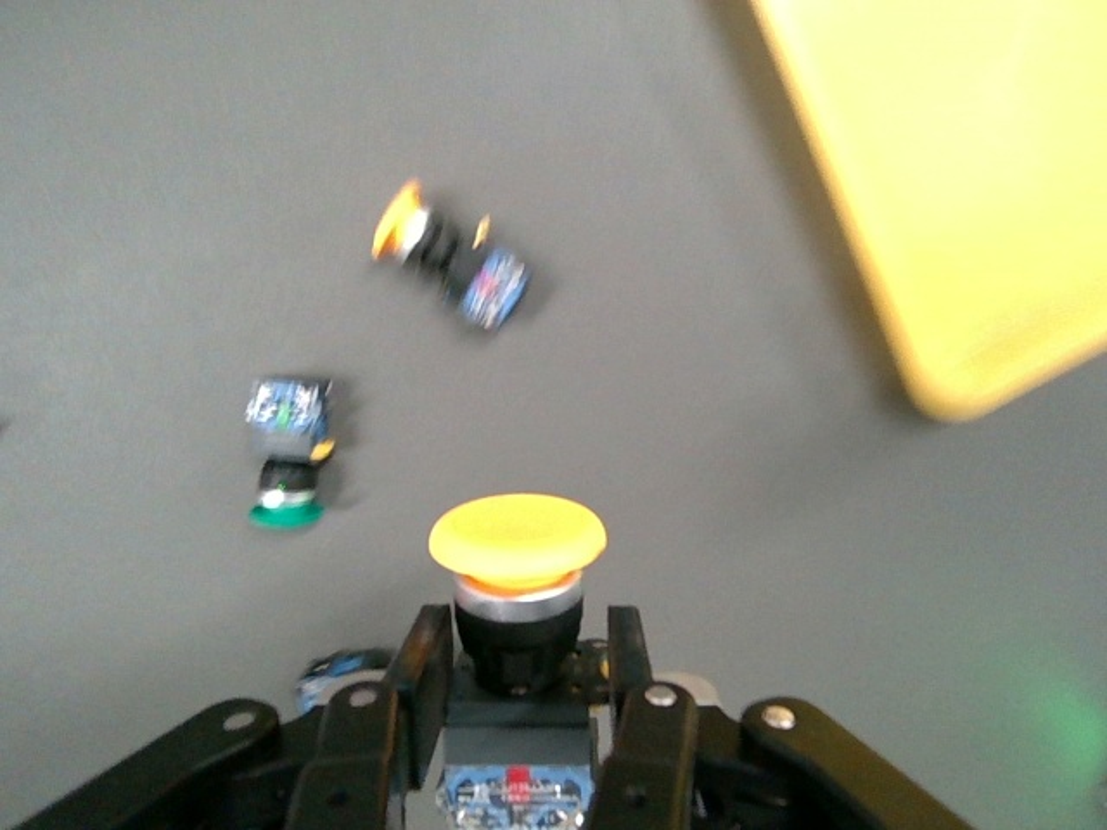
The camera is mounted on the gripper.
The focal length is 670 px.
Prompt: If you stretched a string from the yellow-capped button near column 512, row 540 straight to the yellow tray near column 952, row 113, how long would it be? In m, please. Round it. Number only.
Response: 0.38

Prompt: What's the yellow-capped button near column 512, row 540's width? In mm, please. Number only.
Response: 37

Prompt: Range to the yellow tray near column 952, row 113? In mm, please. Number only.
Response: 366

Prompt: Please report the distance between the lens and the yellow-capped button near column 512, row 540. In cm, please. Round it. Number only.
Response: 14

